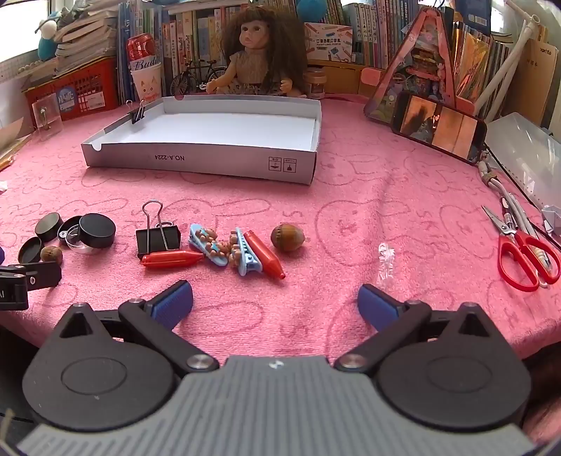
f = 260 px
Prompt: For this photo, is the surface at (x=313, y=250) or the surface at (x=67, y=179) closer to the camera?
Response: the surface at (x=313, y=250)

Prompt: Say how far the surface at (x=354, y=255) is from the surface at (x=440, y=291). I need it in millimetres. Write numbers in words.
Response: seventy-two millimetres

Prompt: Quick check: how far is the surface at (x=313, y=250) from the surface at (x=96, y=390) (millimetres)? Write numbers in words.
Response: one hundred sixty-six millimetres

Prompt: Camera distance of the surface at (x=473, y=59) (millimetres)? Write numbers in words.
Response: four hundred thirty-one millimetres

